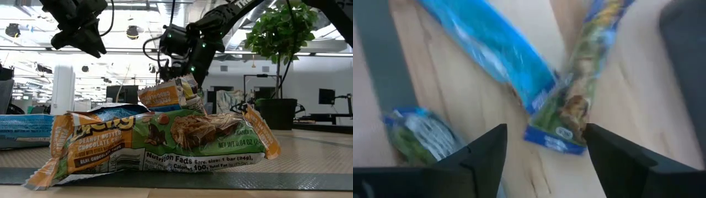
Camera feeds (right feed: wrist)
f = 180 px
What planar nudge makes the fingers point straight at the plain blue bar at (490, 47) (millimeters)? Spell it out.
left: thirty-five millimetres / up: forty-eight millimetres
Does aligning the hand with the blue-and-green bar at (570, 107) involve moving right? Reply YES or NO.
YES
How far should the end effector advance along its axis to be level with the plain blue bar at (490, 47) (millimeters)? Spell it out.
twenty-two millimetres
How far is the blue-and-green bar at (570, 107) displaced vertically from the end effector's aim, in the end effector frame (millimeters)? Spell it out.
up: fourteen millimetres
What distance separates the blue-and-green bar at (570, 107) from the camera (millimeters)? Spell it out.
one hundred six millimetres
